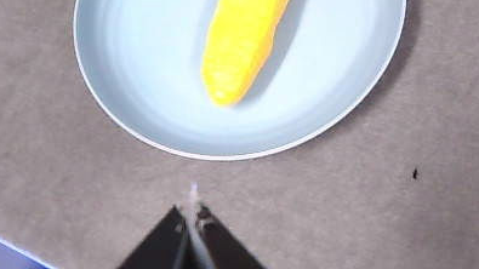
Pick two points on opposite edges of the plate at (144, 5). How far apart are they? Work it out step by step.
Physical size ~ 20.1 cm
Edges: (74, 13), (405, 13)
Apparent size = 405 - 74 = 331 px
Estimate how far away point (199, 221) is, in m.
0.118
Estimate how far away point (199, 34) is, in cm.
34.9
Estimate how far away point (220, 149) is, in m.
0.307
